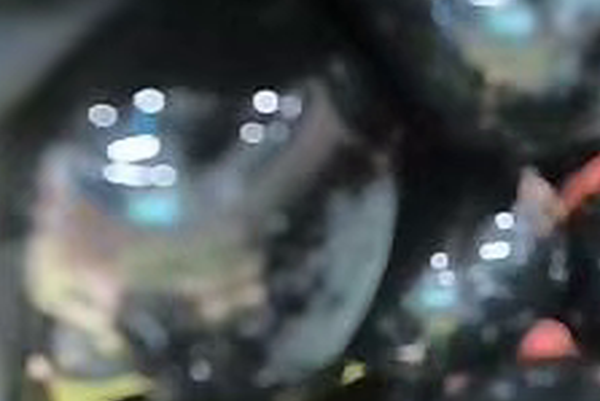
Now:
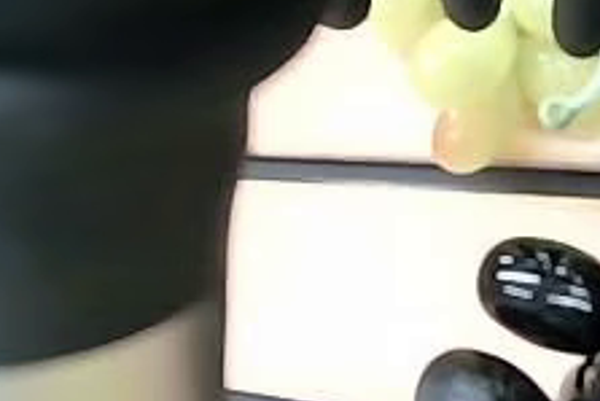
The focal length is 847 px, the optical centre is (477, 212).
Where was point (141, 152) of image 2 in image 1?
on the gripper
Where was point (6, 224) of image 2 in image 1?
on the gripper
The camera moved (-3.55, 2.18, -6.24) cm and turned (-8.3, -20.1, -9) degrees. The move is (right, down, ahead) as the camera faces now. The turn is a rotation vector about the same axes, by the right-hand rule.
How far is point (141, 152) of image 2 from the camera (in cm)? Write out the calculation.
Same point in image 1: it moves with the camera, so can't triangulate
Depth by eye: about 6.6 cm
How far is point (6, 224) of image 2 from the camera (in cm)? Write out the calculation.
Same point in image 1: it moves with the camera, so can't triangulate
Depth by eye: about 6.4 cm
